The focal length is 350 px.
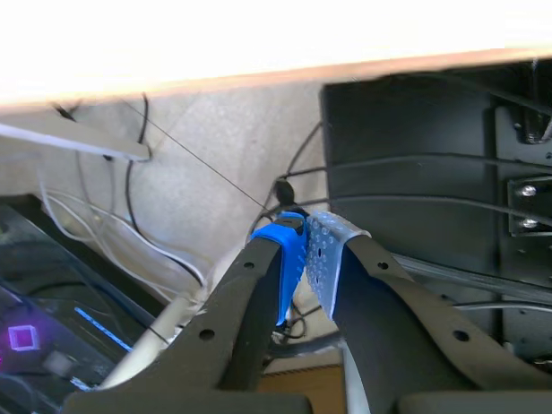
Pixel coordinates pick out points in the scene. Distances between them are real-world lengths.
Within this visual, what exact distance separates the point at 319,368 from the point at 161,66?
2.941ft

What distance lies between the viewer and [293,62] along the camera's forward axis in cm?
10.5

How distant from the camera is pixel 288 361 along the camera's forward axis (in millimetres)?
883

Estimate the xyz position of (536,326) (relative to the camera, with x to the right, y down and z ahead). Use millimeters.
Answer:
(264, 121, 349)

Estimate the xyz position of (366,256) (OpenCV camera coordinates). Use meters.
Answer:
(0.023, 0.013, 0.091)

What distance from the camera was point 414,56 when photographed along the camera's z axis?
0.108m

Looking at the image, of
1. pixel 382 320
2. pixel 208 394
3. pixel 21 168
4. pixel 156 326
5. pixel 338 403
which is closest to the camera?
pixel 208 394

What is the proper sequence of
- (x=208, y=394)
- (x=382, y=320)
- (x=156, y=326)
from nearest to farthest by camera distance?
1. (x=208, y=394)
2. (x=382, y=320)
3. (x=156, y=326)

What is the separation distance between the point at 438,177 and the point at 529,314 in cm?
16.7

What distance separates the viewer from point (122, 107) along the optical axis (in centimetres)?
82.6

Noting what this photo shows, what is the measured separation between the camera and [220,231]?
2.803ft

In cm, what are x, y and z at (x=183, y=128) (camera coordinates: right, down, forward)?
(-21.8, -18.4, 83.2)

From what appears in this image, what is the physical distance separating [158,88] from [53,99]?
0.111 feet

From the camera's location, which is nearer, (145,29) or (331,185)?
(145,29)

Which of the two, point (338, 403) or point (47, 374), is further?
point (338, 403)

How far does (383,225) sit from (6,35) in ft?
1.020

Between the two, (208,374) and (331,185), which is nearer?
(208,374)

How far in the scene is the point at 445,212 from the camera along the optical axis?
1.130 feet

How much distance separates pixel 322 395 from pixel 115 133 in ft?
2.508

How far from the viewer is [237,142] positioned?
2.741ft

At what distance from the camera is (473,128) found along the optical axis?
1.106ft

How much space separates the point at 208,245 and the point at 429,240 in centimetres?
60.4

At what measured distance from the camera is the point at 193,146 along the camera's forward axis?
0.836 m
